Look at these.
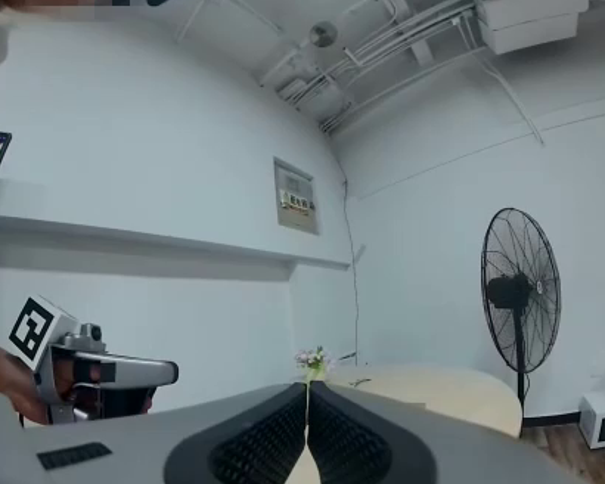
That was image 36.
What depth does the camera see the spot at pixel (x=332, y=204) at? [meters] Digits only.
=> 2.18
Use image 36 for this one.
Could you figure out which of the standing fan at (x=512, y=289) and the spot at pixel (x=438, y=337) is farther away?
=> spot at pixel (x=438, y=337)
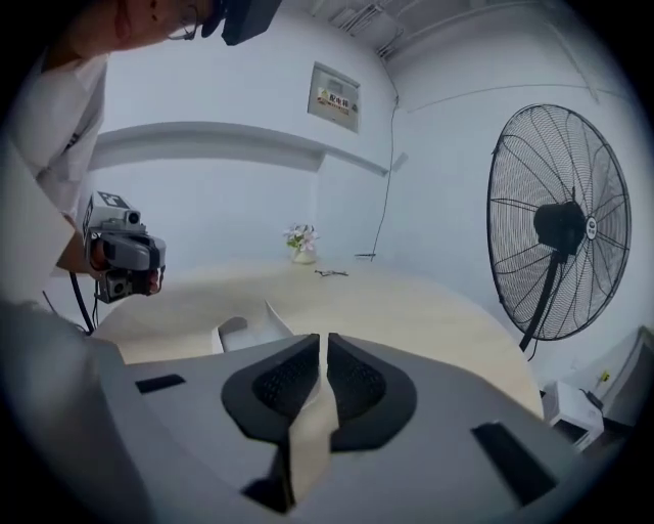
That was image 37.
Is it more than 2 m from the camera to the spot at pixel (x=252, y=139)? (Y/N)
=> N
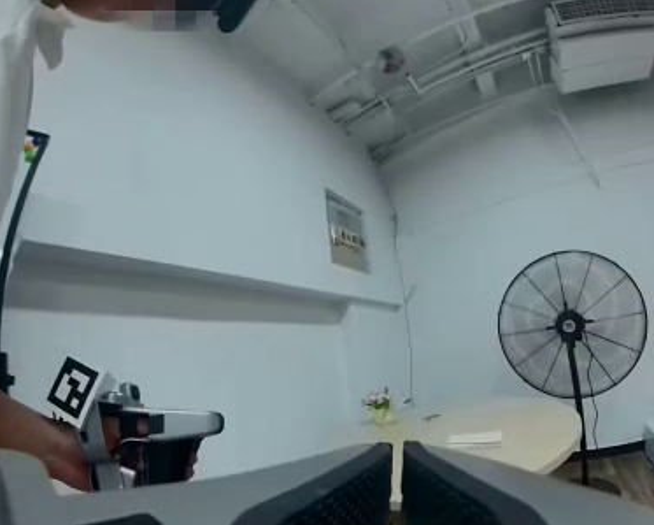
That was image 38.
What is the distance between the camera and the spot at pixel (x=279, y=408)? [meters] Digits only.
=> 1.24
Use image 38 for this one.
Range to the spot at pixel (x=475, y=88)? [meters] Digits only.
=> 2.20
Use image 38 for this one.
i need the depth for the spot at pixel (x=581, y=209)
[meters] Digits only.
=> 1.48
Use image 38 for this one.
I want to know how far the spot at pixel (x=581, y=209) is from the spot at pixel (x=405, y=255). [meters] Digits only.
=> 1.61
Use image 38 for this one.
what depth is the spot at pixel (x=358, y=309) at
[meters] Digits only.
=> 1.87
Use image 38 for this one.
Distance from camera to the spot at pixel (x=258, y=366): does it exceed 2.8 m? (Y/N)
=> N
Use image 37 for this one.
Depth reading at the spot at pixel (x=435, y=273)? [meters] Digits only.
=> 1.18
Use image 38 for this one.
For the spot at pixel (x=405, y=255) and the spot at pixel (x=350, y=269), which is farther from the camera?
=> spot at pixel (x=405, y=255)
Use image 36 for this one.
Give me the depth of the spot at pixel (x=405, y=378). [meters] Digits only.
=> 0.82
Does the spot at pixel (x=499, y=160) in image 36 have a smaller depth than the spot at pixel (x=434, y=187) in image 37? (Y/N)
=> N
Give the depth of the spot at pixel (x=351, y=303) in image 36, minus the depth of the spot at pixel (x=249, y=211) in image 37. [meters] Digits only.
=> 1.07
